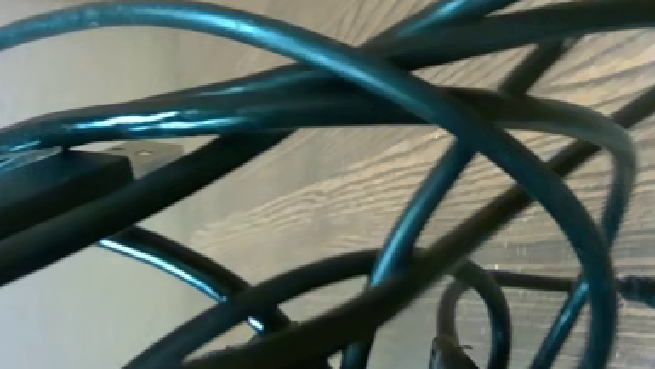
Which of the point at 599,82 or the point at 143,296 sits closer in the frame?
the point at 599,82

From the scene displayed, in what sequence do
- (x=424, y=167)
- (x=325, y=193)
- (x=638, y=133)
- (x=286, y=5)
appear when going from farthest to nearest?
(x=286, y=5), (x=325, y=193), (x=424, y=167), (x=638, y=133)

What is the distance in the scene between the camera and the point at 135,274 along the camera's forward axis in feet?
2.911

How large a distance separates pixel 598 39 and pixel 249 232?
1.599 ft

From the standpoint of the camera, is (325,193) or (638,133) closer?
(638,133)

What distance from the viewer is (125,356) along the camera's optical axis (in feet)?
2.817

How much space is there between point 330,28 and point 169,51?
60.5 cm

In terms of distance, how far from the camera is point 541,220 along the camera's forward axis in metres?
0.266

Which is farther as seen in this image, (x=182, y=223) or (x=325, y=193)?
(x=182, y=223)

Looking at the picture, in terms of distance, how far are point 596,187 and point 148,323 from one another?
2.565 feet

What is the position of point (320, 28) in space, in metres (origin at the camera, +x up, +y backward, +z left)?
(0.136, -0.476, 0.005)

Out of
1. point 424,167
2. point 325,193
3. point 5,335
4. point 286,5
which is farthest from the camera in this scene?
point 5,335

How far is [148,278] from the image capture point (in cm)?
89.5

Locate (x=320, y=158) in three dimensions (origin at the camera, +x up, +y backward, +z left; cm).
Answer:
(2.3, -48.1, 0.5)

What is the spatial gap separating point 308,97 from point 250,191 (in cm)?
56.8

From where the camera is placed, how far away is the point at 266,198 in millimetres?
603

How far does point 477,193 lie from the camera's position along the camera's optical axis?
31.2 cm

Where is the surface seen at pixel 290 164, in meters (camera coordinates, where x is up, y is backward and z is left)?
(0.020, -0.543, 0.035)

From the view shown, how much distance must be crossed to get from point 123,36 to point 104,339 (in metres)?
0.491

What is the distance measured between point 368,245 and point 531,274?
0.157 meters

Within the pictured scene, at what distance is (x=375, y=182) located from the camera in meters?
0.403

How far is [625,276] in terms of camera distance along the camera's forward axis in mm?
225

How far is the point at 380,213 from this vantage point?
39.6 centimetres
